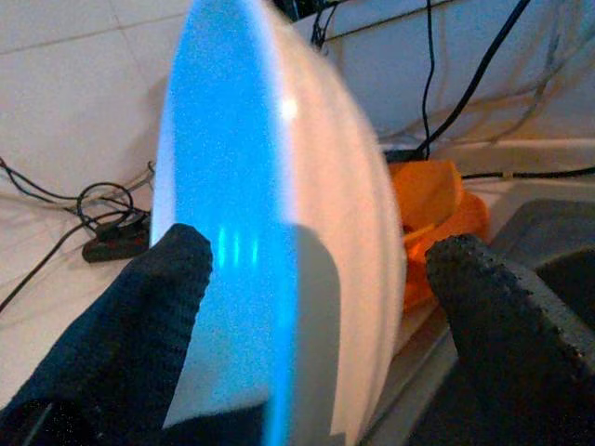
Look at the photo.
Seen from the camera, the point at (x=24, y=192) lies at a depth of sixty-one centimetres.
The picture puts the point at (x=375, y=271) at a depth of ten centimetres.
The depth of the point at (x=437, y=273) is ten centimetres.
Taking depth into account, the point at (x=453, y=261) and the point at (x=106, y=252) are fifty-nine centimetres apart.
The distance of the point at (x=24, y=192) from the point at (x=437, y=273) is about seventy-one centimetres.
The point at (x=370, y=311) appears at a camera distance of ten centimetres.
The range from the camera to the point at (x=106, y=252) is fifty-eight centimetres.
The scene depth at the point at (x=453, y=261) is nine centimetres.
